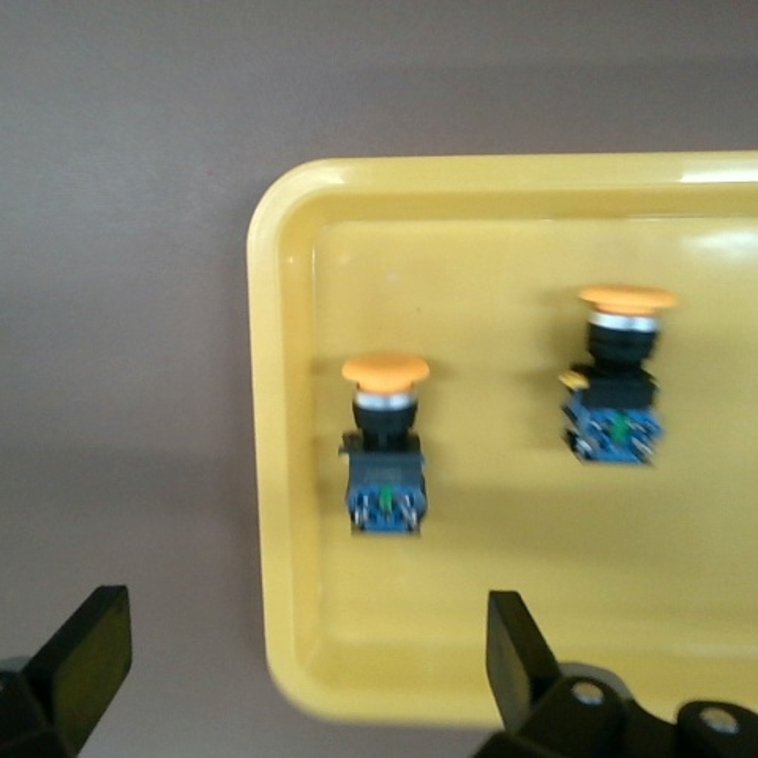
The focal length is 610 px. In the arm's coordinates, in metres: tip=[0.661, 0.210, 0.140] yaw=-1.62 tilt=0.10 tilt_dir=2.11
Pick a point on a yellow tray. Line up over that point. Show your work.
Yellow tray: pixel (730, 521)
Spot straight below the gripper: (348, 469)
Offset right in the image ≈ 0.187 m
Offset up in the image ≈ -0.034 m
Image right, in the arm's axes = (cos(yaw), sin(yaw)) = (cos(-1.62), sin(-1.62)) = (-0.049, -0.999)
Image up, in the arm's axes = (-sin(yaw), cos(yaw)) = (0.999, -0.049)
Move = offset right × image right + offset up × image up = 0.187 × (-0.049, -0.999) + (-0.034) × (0.999, -0.049) = (-0.043, -0.185) m
New position = tip + move = (0.661, 0.210) + (-0.043, -0.185) = (0.618, 0.025) m
Distance to move = √((-0.043)² + (-0.185)²) = 0.190 m
Lined up before moving (within 0.02 m)? 0.190 ≥ 0.02, so no
